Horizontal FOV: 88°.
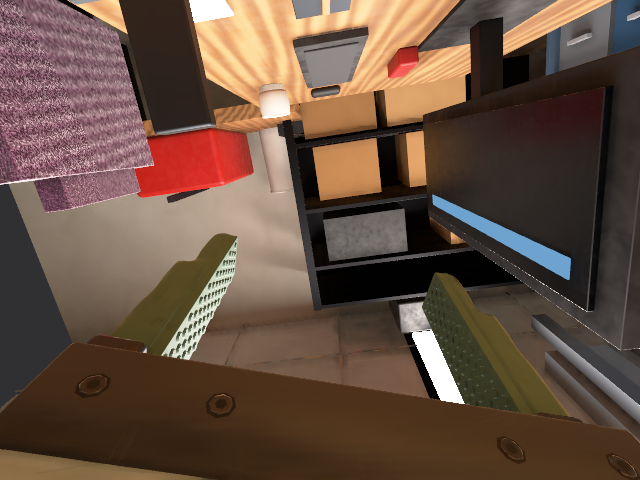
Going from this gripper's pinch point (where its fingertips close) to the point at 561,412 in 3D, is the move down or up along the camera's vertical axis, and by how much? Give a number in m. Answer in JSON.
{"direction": "down", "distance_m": 0.029}

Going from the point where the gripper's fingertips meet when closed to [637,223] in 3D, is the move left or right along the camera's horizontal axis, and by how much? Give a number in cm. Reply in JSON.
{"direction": "right", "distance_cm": 42.1}

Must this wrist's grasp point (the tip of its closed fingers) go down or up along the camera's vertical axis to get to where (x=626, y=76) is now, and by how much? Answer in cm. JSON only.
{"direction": "up", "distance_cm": 22.6}

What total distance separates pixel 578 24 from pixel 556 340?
1.857 m

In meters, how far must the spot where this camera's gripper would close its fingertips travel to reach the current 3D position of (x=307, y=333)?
3.166

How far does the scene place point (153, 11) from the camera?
0.564ft

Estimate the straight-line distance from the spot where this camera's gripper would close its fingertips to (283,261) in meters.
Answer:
3.152

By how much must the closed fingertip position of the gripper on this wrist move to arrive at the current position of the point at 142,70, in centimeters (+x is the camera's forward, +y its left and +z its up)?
(2.8, 10.3, 10.7)

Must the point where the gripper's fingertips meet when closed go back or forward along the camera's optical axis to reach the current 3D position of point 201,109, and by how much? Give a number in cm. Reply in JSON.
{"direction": "forward", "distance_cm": 3.3}

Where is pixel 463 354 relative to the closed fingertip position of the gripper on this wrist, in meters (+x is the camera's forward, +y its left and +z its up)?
(-0.038, -0.043, -0.024)

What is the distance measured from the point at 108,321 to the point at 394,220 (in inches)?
124.16

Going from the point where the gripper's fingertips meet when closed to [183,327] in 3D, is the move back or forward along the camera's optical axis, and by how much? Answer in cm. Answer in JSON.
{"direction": "back", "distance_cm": 6.0}

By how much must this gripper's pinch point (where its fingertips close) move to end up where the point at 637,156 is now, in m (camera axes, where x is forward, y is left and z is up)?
(0.275, -0.404, 0.123)

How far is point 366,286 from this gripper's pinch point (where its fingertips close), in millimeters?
2685

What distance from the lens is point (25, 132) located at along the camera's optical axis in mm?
619

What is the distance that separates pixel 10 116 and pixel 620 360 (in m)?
3.008

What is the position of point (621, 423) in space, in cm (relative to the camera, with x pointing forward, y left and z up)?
(166.4, -151.8, -92.4)

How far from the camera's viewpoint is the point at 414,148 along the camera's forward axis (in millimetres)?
2331

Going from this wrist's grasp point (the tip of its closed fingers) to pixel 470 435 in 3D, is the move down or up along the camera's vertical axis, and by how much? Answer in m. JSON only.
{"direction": "down", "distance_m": 0.019}

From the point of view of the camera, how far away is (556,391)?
82.54 inches
